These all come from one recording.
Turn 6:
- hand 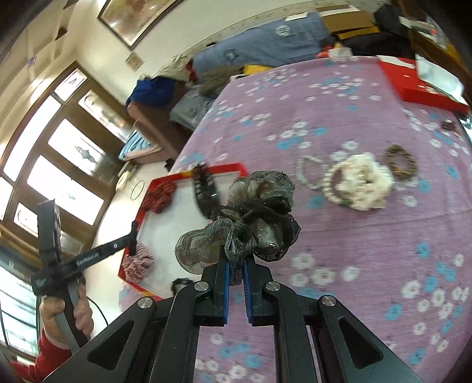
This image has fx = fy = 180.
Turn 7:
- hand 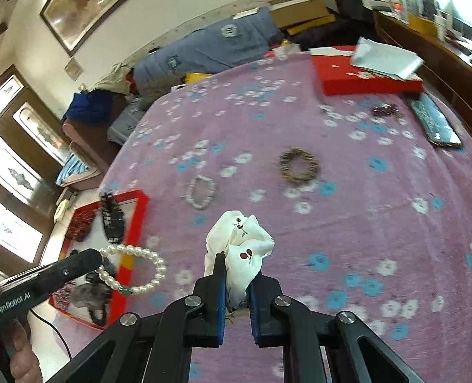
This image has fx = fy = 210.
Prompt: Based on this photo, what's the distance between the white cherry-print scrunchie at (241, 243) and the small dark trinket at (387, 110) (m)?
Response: ~0.362 m

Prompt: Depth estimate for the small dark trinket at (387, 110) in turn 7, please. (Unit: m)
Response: ~0.283 m

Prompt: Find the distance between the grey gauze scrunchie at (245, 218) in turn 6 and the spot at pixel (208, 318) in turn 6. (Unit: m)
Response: ~0.070 m

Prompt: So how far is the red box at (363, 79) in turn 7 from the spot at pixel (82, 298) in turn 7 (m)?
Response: ~0.630 m

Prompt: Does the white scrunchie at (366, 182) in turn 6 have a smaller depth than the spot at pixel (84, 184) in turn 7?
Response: yes

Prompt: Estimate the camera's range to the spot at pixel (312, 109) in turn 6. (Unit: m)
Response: ~0.335 m

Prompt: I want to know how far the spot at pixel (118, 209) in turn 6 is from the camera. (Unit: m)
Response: ~2.537 m

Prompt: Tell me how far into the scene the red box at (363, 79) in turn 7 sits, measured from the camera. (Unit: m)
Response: ~0.314 m

